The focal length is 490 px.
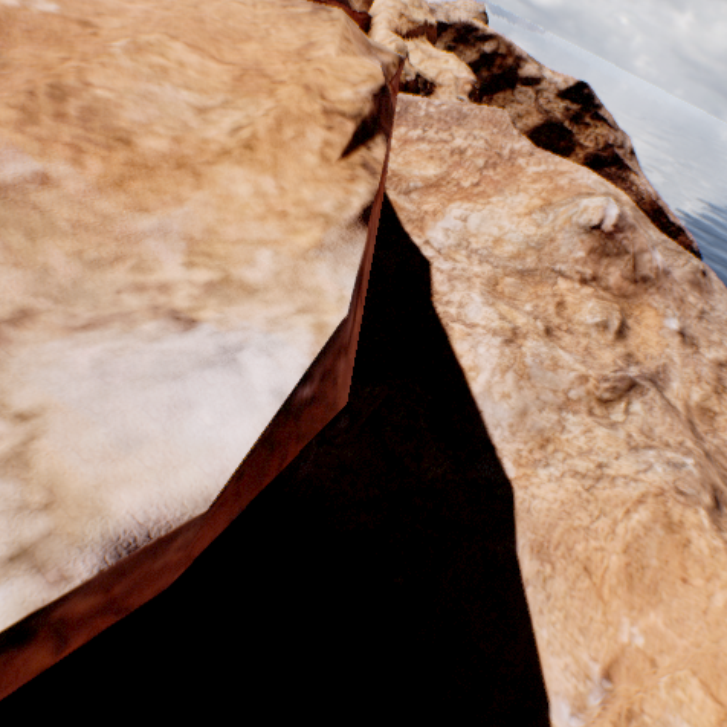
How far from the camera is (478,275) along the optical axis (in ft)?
64.3

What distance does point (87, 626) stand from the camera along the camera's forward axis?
2601mm

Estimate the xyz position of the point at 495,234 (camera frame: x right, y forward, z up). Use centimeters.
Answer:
(575, 2078, 566)

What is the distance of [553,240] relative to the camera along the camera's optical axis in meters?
19.9

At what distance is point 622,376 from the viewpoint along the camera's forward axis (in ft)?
53.3

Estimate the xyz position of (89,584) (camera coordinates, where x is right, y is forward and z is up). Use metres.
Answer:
(-1.27, 2.37, -1.02)

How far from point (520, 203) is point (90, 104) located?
20555 millimetres

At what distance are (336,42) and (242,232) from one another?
172 inches

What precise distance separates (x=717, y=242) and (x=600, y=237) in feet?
181

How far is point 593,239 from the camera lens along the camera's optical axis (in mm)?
19216

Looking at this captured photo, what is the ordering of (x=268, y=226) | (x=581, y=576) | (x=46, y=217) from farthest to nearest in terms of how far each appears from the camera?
1. (x=581, y=576)
2. (x=268, y=226)
3. (x=46, y=217)

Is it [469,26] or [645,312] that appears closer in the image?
[645,312]

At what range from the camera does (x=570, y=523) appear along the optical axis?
12643 mm

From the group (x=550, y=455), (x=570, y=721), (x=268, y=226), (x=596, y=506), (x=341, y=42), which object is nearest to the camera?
(x=268, y=226)

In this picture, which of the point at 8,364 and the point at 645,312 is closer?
the point at 8,364

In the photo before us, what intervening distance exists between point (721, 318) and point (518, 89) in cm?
3510

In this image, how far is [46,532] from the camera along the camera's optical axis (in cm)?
233

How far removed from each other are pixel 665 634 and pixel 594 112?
159 ft

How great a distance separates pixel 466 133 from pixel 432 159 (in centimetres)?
263

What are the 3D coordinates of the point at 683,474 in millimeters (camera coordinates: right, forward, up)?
(8674, 13464, -2934)

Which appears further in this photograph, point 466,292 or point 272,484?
point 466,292

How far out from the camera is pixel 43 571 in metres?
2.27

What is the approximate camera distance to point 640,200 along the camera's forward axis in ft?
152
